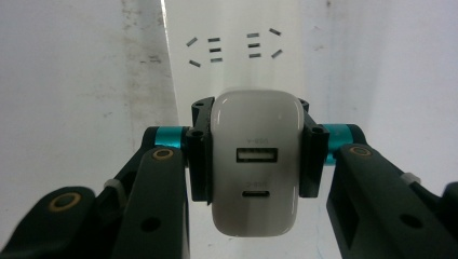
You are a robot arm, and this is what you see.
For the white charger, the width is 1.4 in.
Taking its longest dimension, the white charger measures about 2.4 in.
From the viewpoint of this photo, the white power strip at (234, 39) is 5.9 in away.
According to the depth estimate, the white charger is 3.6 in from the camera.
